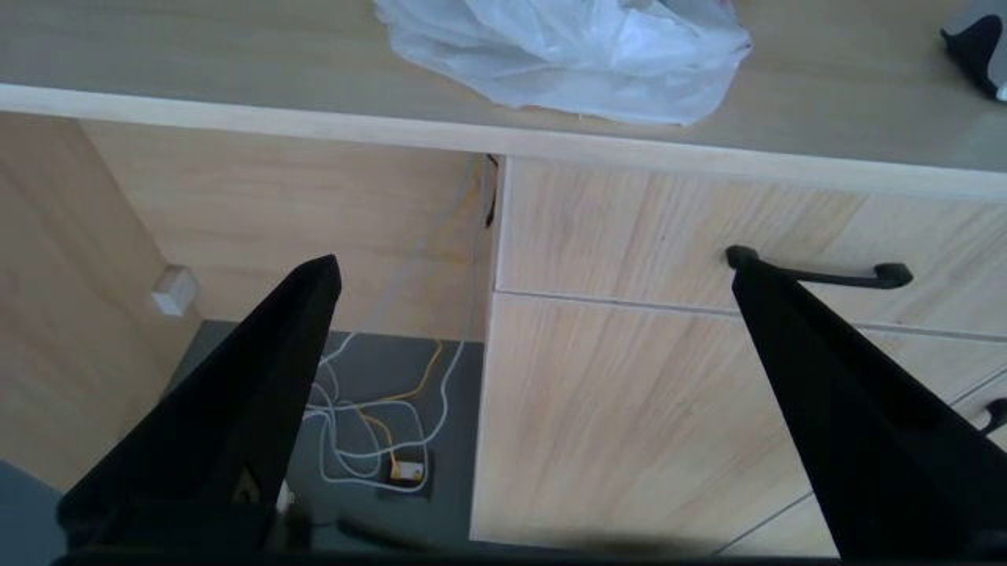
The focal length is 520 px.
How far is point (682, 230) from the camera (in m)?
0.33
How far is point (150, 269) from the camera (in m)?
1.04
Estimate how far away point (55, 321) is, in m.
0.85
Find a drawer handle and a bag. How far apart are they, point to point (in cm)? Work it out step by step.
Drawer handle: pixel (892, 277), depth ≈ 34.6 cm
Bag: pixel (620, 60), depth ≈ 24.9 cm
Gap in the image plane ≈ 22.7 cm
Depth gap = 34.6 − 24.9 = 9.7 cm
Straight-line distance = √(gap in the image plane² + depth gap²) = √(22.7² + 9.7²) = 24.7 cm
